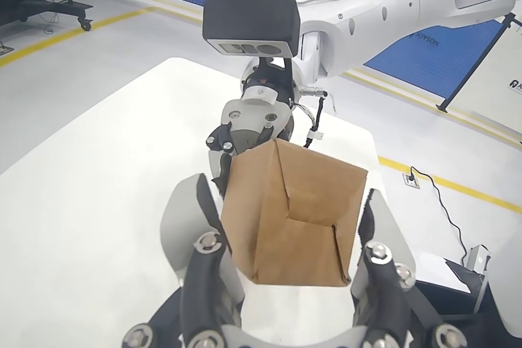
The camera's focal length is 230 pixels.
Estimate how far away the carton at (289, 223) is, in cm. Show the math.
Physical size ≈ 8.0 cm
Edges: (278, 285), (303, 147)
Size in pixels = √((303 - 278)² + (285 - 147)²) = 140 px
Distance from the camera = focal length · physical size / size in pixels = 230 · 8.0 / 140 = 13.1 cm
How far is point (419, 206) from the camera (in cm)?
155.6
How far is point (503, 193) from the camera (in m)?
2.04
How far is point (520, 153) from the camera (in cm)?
288.8
